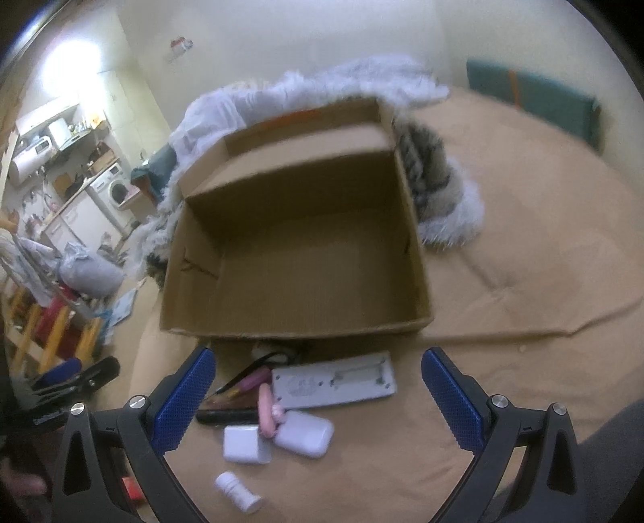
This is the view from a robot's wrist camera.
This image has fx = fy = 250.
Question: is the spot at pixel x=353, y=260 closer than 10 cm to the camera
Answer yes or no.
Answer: no

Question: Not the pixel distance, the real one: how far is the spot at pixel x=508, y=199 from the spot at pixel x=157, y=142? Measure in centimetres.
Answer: 382.1

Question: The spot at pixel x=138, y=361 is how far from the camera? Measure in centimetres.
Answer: 32.9

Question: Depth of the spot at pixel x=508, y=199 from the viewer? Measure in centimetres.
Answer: 32.8

